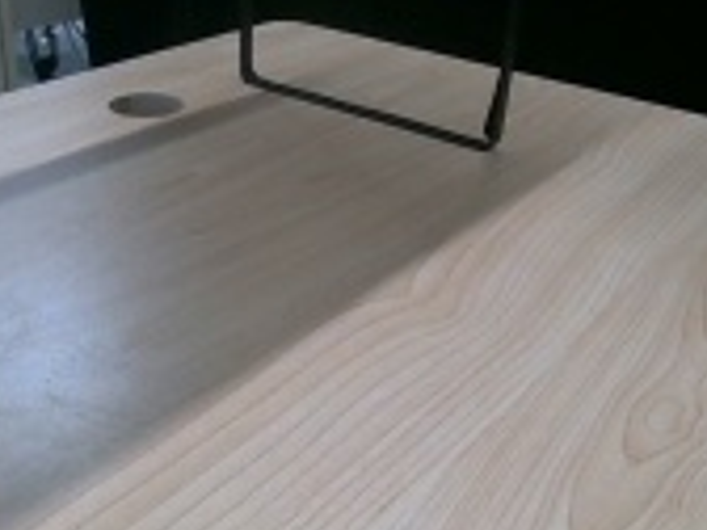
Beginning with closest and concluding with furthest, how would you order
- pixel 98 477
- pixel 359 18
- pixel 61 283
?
1. pixel 98 477
2. pixel 61 283
3. pixel 359 18

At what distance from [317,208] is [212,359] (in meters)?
0.167

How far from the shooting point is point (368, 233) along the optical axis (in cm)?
51.3

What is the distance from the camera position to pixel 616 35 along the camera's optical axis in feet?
3.645

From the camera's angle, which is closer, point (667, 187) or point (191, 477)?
point (191, 477)

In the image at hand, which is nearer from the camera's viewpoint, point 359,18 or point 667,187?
point 667,187

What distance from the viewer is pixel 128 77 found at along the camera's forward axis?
73.0 cm

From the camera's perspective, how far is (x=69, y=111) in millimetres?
656

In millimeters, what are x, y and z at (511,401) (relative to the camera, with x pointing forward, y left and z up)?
(380, -64, -57)

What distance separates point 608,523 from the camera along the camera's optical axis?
1.050 feet

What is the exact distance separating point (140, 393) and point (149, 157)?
0.837 feet

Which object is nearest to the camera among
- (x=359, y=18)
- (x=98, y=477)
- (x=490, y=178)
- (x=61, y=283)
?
(x=98, y=477)

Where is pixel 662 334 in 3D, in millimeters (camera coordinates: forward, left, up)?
(438, -144, -33)

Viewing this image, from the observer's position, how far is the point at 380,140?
641 mm

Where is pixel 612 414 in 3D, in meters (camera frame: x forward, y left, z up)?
(0.378, -0.105, -0.061)

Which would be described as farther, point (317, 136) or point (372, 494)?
point (317, 136)

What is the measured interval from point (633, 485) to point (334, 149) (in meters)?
0.346

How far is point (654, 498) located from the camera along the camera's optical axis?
1.096 feet

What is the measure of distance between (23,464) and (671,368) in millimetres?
277

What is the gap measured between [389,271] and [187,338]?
0.119 metres

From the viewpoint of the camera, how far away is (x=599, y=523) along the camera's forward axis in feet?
1.049

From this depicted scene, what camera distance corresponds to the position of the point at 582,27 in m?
1.136

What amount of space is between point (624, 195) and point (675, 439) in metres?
0.253
